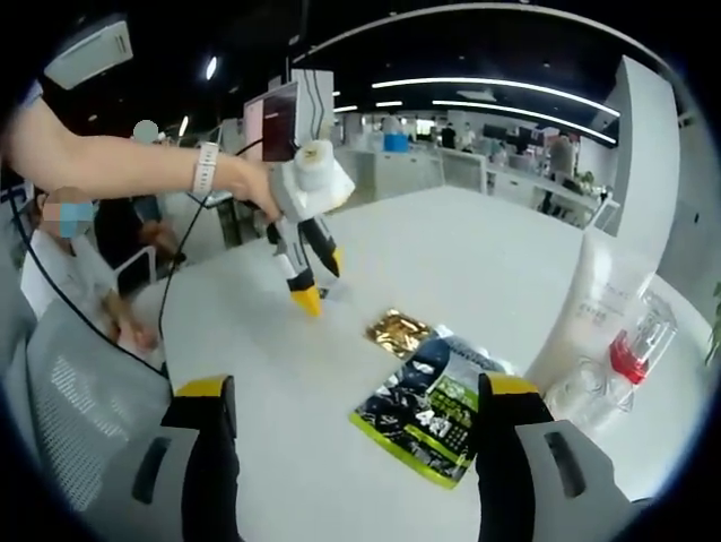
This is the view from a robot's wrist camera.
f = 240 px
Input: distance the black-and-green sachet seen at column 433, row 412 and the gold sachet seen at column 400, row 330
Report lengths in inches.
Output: The gold sachet seen at column 400, row 330 lies at a distance from the black-and-green sachet seen at column 433, row 412 of about 4.6 inches.
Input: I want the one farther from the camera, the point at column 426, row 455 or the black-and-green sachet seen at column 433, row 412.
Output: Comparing how far the point at column 426, row 455 and the black-and-green sachet seen at column 433, row 412 are from the camera, the farther is the black-and-green sachet seen at column 433, row 412.
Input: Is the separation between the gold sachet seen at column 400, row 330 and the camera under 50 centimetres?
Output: yes
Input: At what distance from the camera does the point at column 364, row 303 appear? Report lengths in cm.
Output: The point at column 364, row 303 sits 33.2 centimetres from the camera.
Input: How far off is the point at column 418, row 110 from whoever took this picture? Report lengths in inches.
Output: From where the picture was taken, the point at column 418, row 110 is about 156.1 inches away.
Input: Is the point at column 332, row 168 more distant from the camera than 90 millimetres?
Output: yes
